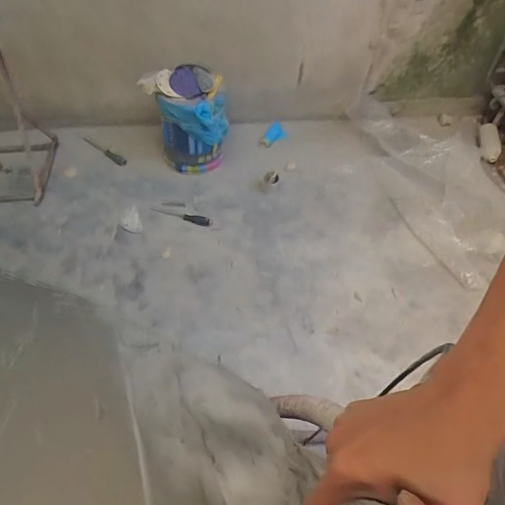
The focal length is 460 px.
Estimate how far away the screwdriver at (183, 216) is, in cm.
178.1
